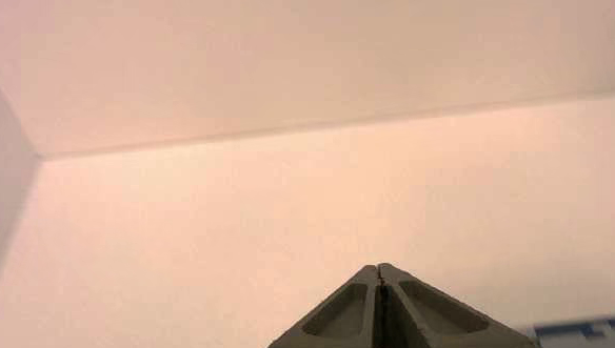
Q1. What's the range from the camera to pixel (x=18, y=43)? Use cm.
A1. 52.5

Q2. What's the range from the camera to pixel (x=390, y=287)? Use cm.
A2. 11.4

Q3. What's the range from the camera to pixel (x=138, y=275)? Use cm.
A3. 49.8

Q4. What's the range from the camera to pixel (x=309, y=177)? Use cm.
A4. 58.2

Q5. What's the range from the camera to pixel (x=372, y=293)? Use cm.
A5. 10.9

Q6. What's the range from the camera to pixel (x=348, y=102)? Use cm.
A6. 62.4

